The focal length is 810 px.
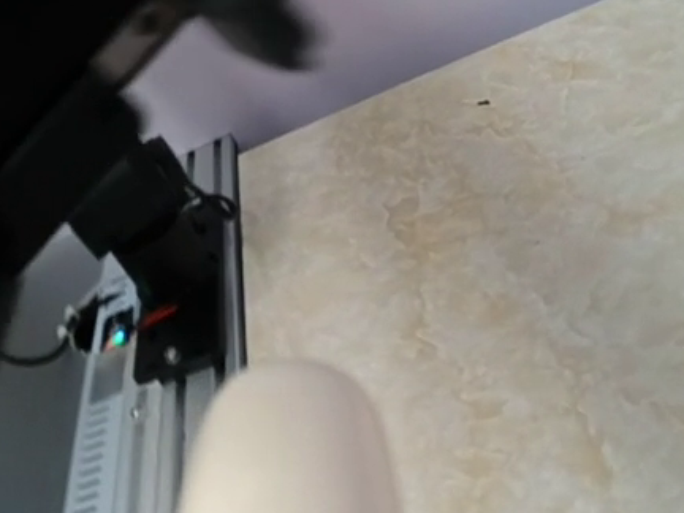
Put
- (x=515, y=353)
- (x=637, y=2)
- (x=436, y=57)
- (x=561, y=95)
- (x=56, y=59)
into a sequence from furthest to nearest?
(x=436, y=57) > (x=637, y=2) > (x=561, y=95) > (x=515, y=353) > (x=56, y=59)

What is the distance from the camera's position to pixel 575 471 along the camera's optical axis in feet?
1.28

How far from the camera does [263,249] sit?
0.63 meters

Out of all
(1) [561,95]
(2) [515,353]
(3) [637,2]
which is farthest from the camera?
(3) [637,2]

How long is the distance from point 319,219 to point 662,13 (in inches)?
13.61

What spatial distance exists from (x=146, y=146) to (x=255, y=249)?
0.443 feet

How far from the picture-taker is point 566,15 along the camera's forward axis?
2.351ft

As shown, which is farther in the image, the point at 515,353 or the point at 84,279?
the point at 84,279

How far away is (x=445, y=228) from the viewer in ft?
1.85

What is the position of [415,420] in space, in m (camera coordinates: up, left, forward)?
(-0.092, -0.042, 0.452)

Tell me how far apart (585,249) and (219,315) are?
0.835 ft

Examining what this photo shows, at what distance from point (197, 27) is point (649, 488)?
0.56 metres

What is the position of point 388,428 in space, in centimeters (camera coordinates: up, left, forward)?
(-9.7, -2.7, 45.5)

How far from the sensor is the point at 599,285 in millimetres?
472

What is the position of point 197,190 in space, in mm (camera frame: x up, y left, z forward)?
(59, 130, 713)

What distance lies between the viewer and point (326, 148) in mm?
707

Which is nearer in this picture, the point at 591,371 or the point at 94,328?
the point at 591,371

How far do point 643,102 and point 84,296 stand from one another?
48.2 cm

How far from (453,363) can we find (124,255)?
0.25m

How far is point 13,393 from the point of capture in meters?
0.61

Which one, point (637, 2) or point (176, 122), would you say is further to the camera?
point (176, 122)

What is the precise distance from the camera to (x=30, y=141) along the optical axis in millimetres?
162

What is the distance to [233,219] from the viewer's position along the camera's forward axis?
67.3 centimetres
